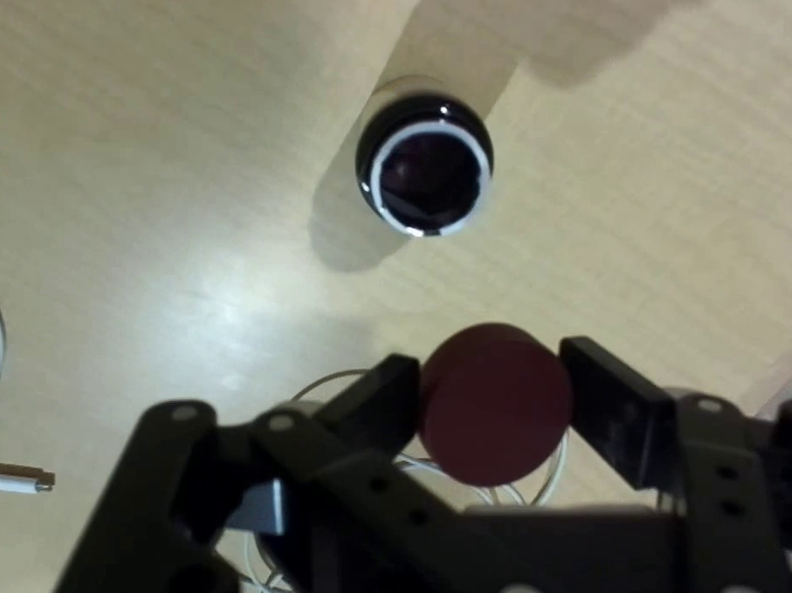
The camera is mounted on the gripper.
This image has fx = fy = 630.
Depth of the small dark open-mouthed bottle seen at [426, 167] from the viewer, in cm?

19.6

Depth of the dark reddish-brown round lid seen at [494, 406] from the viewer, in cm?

15.6

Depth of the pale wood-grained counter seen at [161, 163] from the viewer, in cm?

28.0

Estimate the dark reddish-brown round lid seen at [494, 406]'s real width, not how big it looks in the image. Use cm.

3.7

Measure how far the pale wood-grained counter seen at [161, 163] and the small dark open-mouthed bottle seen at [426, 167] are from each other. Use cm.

14.0

